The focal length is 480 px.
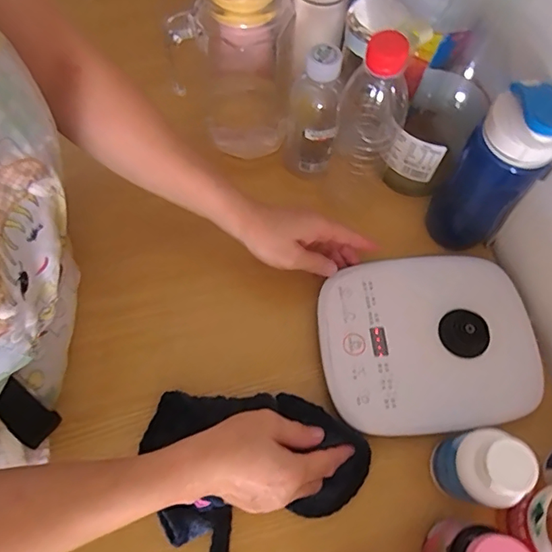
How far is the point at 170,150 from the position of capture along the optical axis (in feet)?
1.407

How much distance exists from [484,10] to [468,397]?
34.4cm

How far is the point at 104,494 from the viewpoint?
34.5 centimetres

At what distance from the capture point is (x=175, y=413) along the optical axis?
0.433 metres

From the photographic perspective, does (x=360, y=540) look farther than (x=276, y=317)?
No

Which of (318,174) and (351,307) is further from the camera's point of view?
(318,174)

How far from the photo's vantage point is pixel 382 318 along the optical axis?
471 mm

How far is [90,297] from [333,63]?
1.091 feet

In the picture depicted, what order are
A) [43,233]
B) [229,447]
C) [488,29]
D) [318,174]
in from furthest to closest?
[318,174]
[488,29]
[229,447]
[43,233]

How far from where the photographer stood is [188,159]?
1.420ft

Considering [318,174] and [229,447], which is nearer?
[229,447]

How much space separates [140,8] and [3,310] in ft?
2.037

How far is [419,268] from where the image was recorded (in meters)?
0.497

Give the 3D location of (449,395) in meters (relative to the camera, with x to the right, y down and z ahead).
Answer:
(0.159, 0.109, 0.443)

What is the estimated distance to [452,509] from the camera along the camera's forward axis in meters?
0.434

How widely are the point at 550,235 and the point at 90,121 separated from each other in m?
0.429

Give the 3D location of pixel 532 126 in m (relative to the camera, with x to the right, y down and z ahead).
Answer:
(0.191, -0.111, 0.348)

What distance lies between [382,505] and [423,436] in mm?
69

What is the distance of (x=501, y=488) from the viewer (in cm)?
33.9

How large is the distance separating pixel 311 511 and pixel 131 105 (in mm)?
382

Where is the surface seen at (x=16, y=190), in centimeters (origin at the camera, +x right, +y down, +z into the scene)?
(-15.9, -5.2, 29.6)

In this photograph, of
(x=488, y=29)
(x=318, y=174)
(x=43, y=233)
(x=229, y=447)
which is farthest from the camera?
(x=318, y=174)

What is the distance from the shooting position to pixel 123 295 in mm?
507
